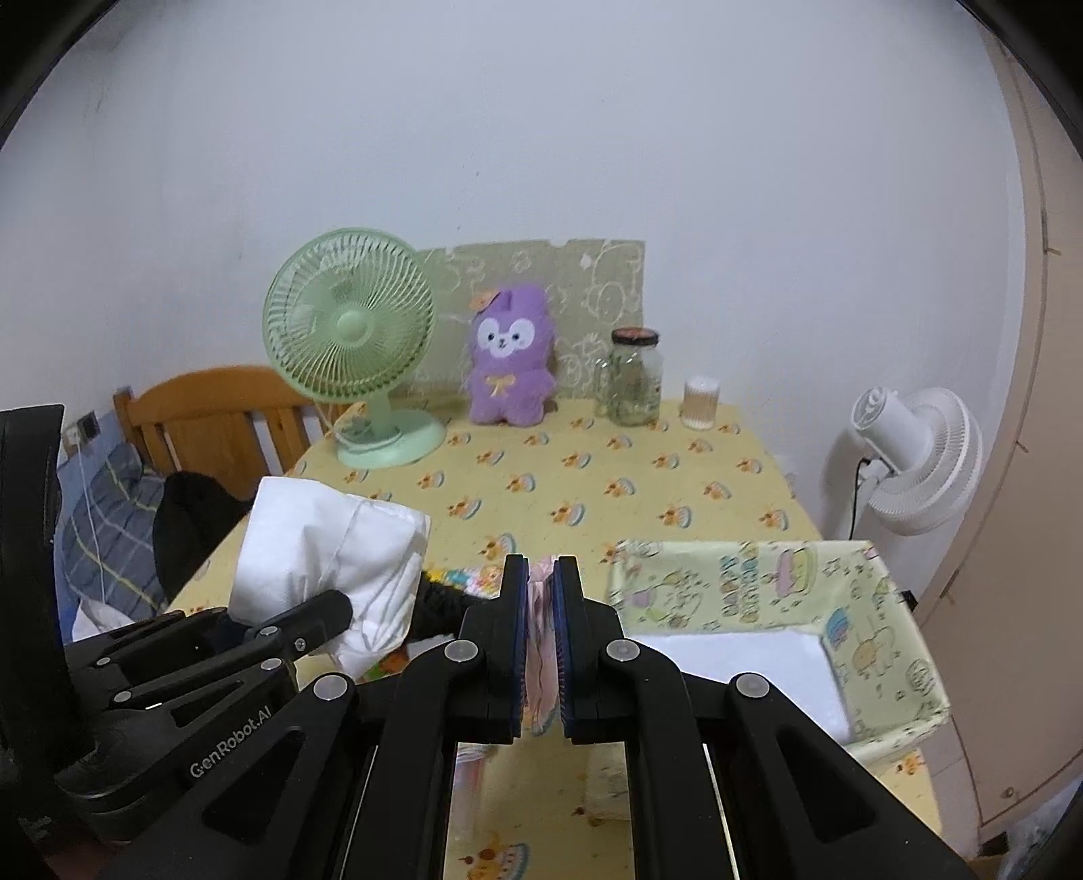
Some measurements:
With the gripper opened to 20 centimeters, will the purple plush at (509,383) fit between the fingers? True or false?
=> True.
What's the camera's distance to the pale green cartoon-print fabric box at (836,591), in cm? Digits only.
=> 24.3
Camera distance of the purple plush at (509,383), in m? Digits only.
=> 0.617
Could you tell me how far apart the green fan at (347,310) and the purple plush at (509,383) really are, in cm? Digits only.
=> 27.3
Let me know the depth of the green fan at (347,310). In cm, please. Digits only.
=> 40.9
